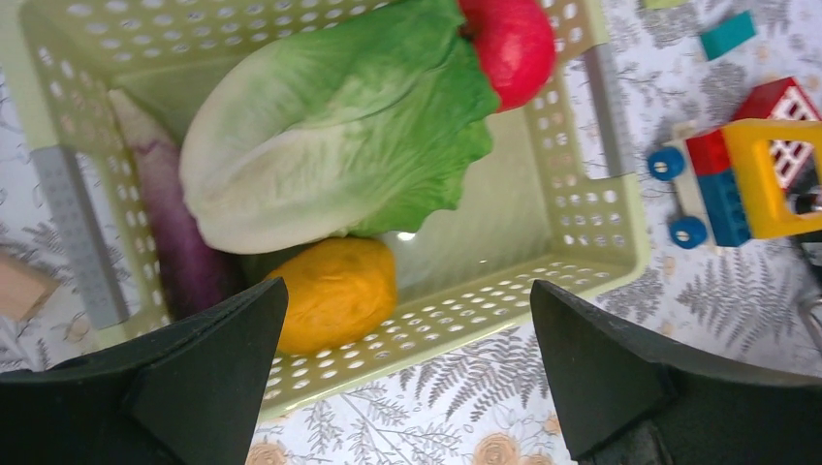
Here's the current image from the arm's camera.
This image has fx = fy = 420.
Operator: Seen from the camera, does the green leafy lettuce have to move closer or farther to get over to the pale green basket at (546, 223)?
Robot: farther
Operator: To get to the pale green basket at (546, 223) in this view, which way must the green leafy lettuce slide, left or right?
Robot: right
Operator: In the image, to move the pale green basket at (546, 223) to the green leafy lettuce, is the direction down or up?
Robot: up
